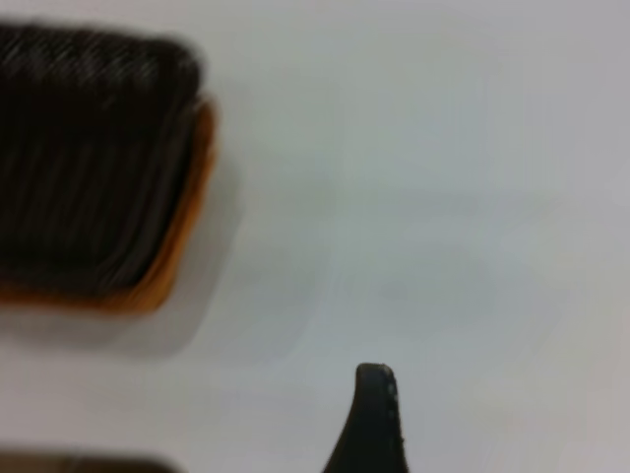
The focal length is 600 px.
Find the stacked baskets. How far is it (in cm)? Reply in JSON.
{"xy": [89, 158], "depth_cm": 52.4}
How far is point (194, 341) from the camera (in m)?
0.485
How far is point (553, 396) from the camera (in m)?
0.454
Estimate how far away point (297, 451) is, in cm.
44.4
